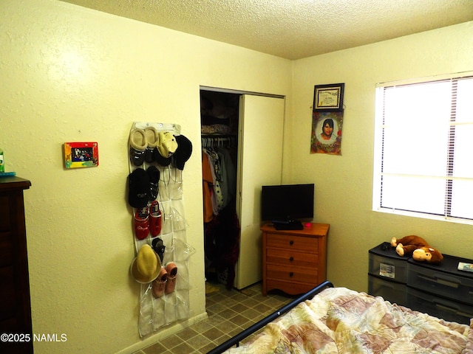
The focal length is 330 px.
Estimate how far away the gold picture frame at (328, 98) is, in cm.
333.4
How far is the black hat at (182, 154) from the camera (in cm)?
261.9
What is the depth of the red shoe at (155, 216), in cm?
252.5
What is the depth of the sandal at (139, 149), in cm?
239.1
